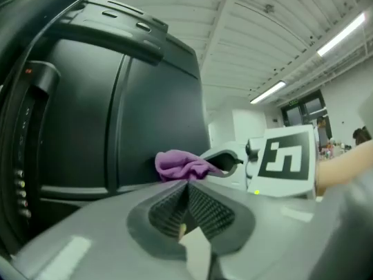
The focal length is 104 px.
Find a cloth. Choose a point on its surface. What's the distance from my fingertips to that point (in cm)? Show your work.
Where the fingertips would meet: pixel (190, 176), depth ~ 11.0 cm
Cloth: pixel (178, 164), depth ~ 18.5 cm
Forward = object depth - fingertip depth = 18.5 - 11.0 = 7.5 cm
Right of the fingertips ~ -1.8 cm
Down from the fingertips ~ 1.4 cm
Straight-line distance = sqrt(forward**2 + right**2 + down**2) = sqrt(7.5**2 + (-1.8)**2 + 1.4**2) = 7.8 cm
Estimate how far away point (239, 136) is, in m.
3.03
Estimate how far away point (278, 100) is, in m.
2.97
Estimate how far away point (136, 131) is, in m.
0.18
